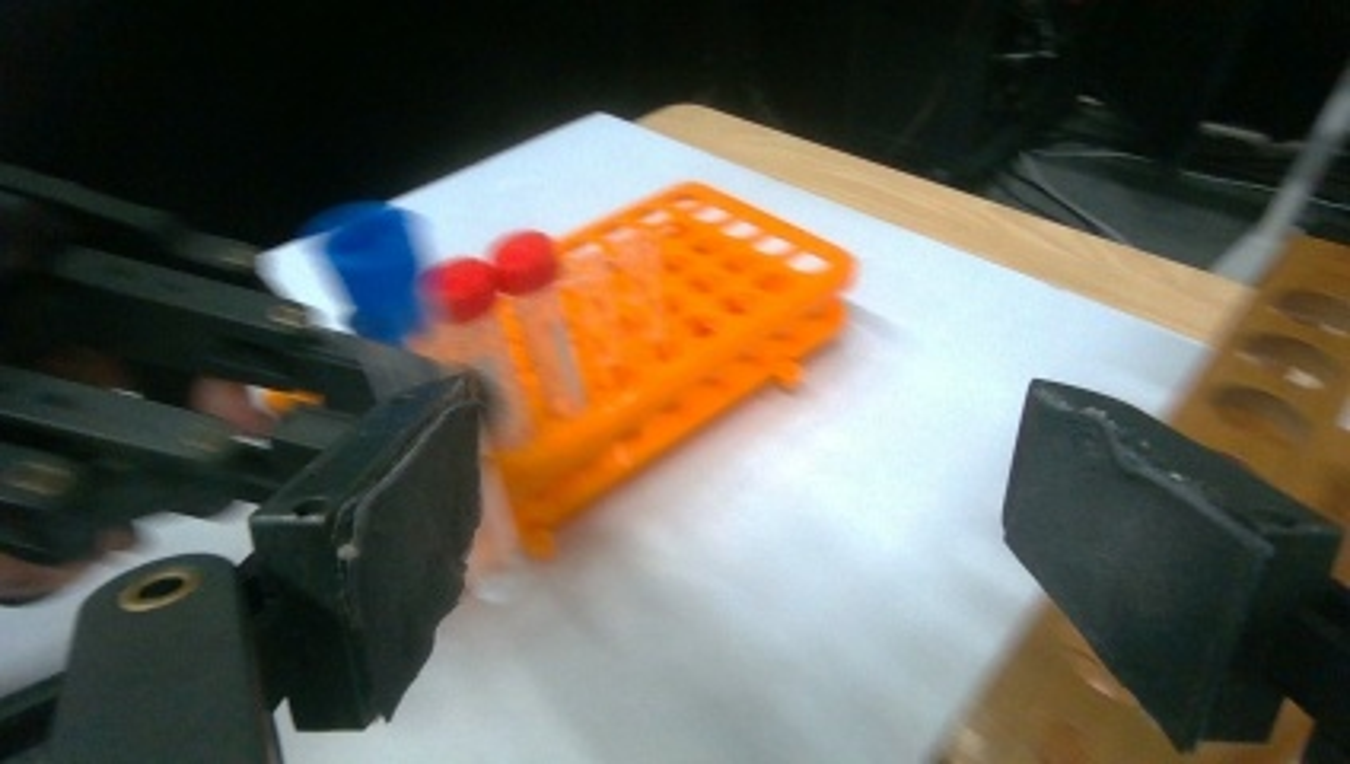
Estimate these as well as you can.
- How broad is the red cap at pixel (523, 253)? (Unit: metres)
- 0.017 m
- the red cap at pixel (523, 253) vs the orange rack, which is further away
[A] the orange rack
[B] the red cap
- A
